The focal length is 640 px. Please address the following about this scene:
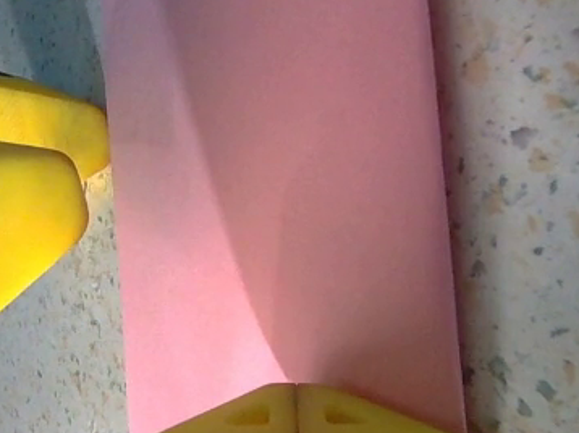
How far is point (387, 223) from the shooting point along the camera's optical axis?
86 millimetres

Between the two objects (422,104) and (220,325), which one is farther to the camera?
(220,325)

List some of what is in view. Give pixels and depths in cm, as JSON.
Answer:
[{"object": "paper", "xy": [272, 47], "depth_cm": 10.2}]

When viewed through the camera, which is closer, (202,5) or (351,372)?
(351,372)

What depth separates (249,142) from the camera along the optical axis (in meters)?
0.11

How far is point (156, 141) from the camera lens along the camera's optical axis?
136mm

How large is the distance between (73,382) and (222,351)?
93 mm

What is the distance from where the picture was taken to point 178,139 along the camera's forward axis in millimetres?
128

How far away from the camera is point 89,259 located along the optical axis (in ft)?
0.58

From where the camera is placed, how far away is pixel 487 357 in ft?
0.25

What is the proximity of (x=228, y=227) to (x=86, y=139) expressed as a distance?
0.06 metres

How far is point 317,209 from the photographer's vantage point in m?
0.10

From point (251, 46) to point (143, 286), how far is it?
0.07 metres

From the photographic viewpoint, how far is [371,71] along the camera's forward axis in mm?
86

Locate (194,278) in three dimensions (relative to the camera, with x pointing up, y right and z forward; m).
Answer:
(-0.012, -0.019, 0.127)

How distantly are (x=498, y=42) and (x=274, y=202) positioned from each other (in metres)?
0.05

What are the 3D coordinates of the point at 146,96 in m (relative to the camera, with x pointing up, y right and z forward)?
(0.026, -0.031, 0.138)

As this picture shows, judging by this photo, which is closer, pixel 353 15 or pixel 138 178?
pixel 353 15
